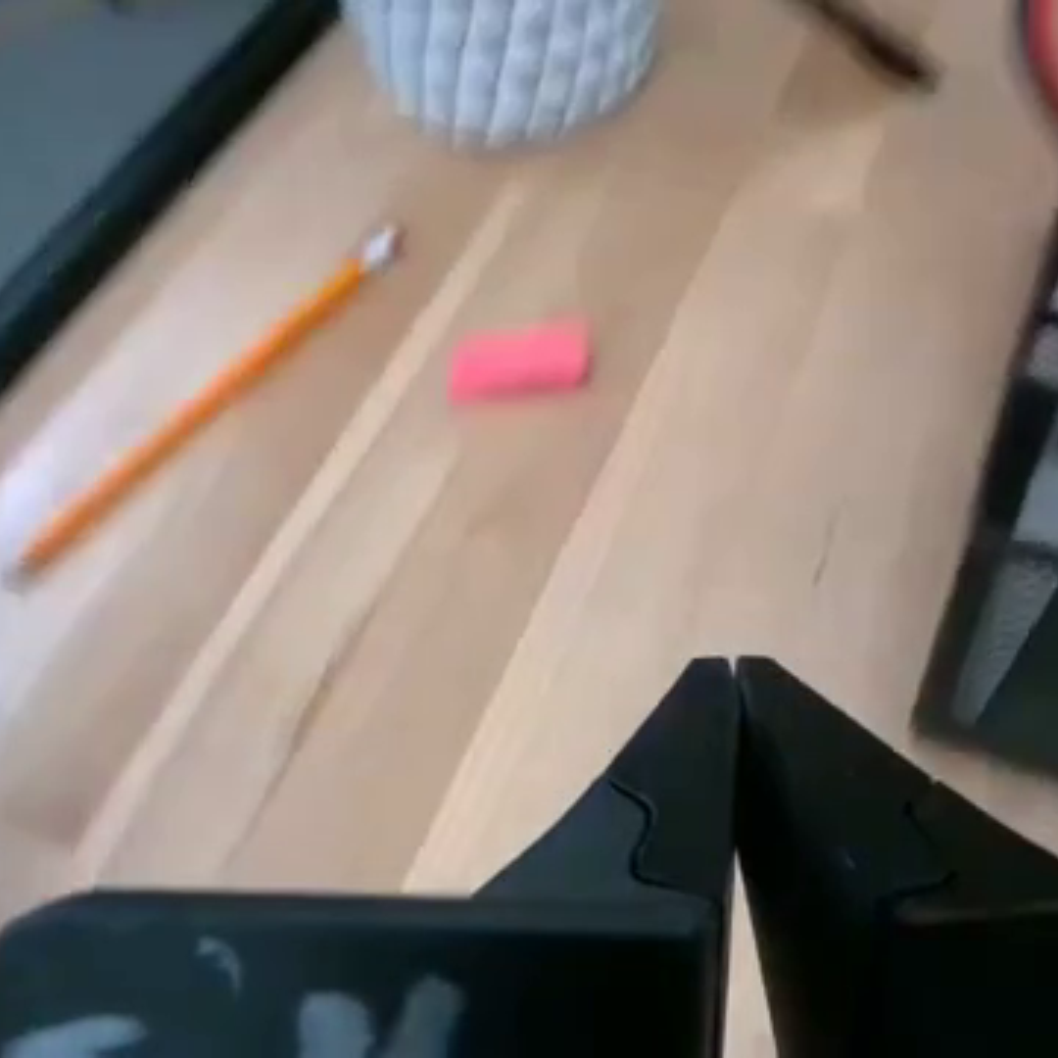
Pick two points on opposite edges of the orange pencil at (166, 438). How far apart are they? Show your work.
Physical span ≈ 18.2 cm
Endpoints: (16, 571), (397, 235)
Span in the image = sqrt((397 - 16)^2 + (571 - 235)^2) = 508 px
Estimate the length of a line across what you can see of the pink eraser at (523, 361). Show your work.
Physical span ≈ 5.0 cm
Endpoints: (450, 370), (590, 353)
Span in the image = sqrt((590 - 450)^2 + (370 - 353)^2) = 141 px
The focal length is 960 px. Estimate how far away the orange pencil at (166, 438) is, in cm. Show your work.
Depth = focal length * physical span / span in the image = 960 * 18.2 / 508 = 34.4 cm
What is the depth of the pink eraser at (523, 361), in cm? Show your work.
Depth = focal length * physical span / span in the image = 960 * 5.0 / 141 = 34.0 cm
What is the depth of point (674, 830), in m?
0.065
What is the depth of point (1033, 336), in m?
0.300
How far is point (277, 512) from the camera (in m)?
0.313
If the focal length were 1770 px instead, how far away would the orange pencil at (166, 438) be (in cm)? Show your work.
Depth = focal length * physical span / span in the image = 1770 * 18.2 / 508 = 63.4 cm
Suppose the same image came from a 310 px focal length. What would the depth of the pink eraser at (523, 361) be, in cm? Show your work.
Depth = focal length * physical span / span in the image = 310 * 5.0 / 141 = 11.0 cm
